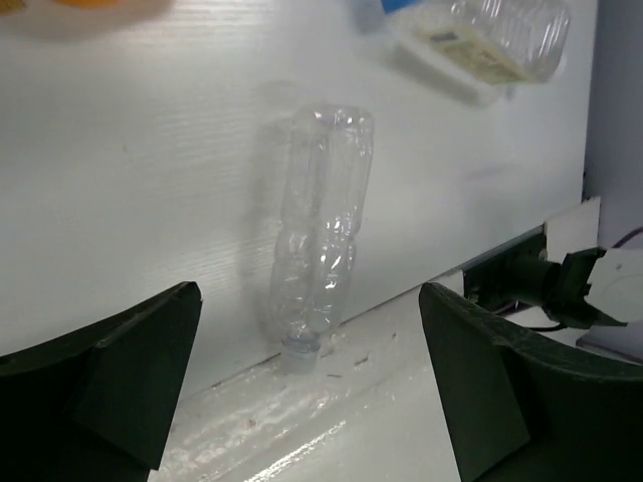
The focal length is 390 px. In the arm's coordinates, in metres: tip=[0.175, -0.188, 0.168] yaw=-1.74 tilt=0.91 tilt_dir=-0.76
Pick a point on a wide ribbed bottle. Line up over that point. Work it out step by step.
Wide ribbed bottle: pixel (502, 41)
Going straight down, the gripper lands at: (185, 237)
Offset right in the image ≈ 0.267 m
Offset up in the image ≈ 0.158 m
Image right, in the arm's axes = (cos(yaw), sin(yaw)) = (cos(-1.74), sin(-1.74)) = (-0.168, -0.986)
Image up, in the arm's axes = (-sin(yaw), cos(yaw)) = (0.986, -0.168)
Move = offset right × image right + offset up × image up = 0.267 × (-0.168, -0.986) + 0.158 × (0.986, -0.168) = (0.111, -0.290) m
Target = tip + move = (0.175, -0.188) + (0.111, -0.290) = (0.286, -0.478) m
Distance to move = √(0.111² + (-0.290)²) = 0.311 m
Lined up before moving (within 0.02 m)? 0.311 ≥ 0.02, so no
